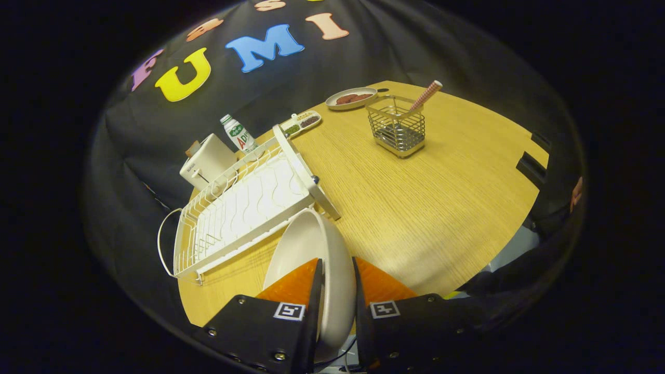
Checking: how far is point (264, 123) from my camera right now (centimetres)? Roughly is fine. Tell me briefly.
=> Relative to the camera, point (264, 123) sits at a depth of 73 cm.
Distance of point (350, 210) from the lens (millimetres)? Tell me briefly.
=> From where the picture was taken, point (350, 210) is about 243 mm away.
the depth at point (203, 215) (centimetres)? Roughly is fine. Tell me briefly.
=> Looking through the camera, point (203, 215) is about 39 cm away.
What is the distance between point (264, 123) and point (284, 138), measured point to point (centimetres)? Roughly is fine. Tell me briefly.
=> From point (264, 123) to point (284, 138) it is 69 cm.
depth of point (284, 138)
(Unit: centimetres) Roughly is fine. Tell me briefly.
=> Point (284, 138) lies at roughly 20 cm from the camera.
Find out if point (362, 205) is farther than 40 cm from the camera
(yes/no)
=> no
